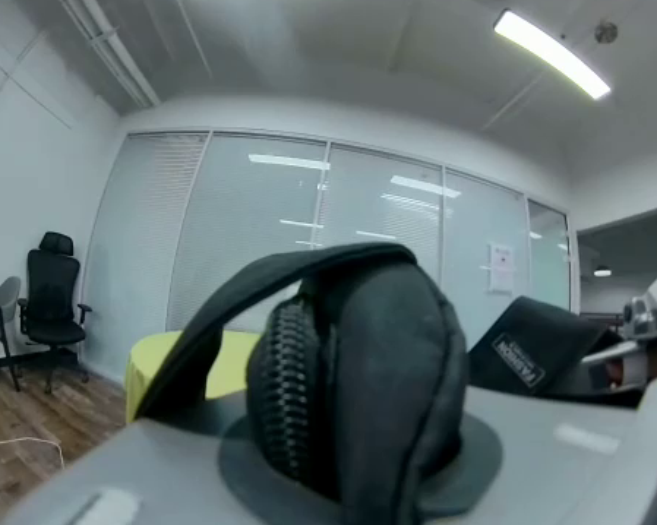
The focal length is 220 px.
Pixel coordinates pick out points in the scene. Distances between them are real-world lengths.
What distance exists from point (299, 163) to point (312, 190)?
301 millimetres

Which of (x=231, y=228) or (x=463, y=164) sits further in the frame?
(x=463, y=164)

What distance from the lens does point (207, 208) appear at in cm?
173.2

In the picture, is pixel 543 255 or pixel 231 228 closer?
pixel 231 228

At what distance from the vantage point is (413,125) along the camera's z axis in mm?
1992

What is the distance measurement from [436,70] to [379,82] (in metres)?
0.792

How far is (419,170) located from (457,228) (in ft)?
2.222

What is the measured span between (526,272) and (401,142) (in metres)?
1.947

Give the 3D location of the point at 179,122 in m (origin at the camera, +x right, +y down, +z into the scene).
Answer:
(-1.568, -1.436, 1.833)

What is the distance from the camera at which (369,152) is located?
6.282 ft

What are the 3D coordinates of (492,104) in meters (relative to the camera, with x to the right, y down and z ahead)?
(2.201, -2.174, 2.146)

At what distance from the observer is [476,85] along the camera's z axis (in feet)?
6.531

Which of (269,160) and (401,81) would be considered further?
(401,81)

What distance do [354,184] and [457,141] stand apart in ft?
4.481

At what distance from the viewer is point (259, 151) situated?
1.843 meters

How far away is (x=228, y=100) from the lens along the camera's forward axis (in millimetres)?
1896

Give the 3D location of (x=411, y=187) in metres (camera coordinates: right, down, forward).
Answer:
(0.769, -0.697, 1.899)

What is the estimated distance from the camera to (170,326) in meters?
1.571

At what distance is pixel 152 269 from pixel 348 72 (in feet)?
9.262

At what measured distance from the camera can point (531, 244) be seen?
76.32 inches

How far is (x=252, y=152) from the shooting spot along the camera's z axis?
72.29 inches
